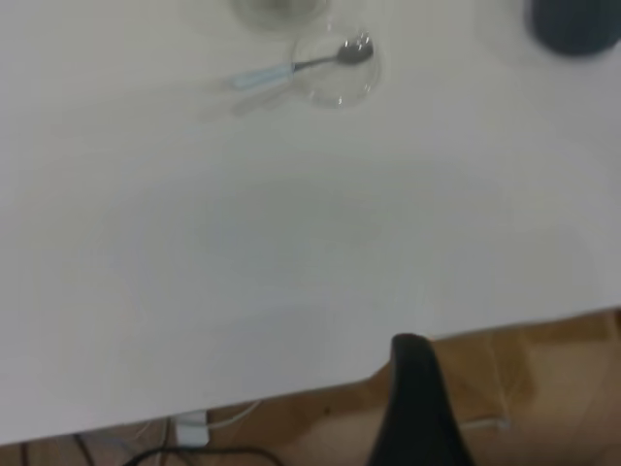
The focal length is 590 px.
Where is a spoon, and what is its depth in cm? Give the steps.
Pixel: (356, 50)
Edges: (238, 89), (371, 44)
Apparent span = √((371 - 238)² + (89 - 44)²) = 140 px
Physical span ≈ 13.6 cm
Depth = focal length · physical span / apparent span = 590 · 13.6 / 140 = 57.3 cm
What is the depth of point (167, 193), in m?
0.527
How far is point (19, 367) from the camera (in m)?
0.479
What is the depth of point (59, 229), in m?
0.516
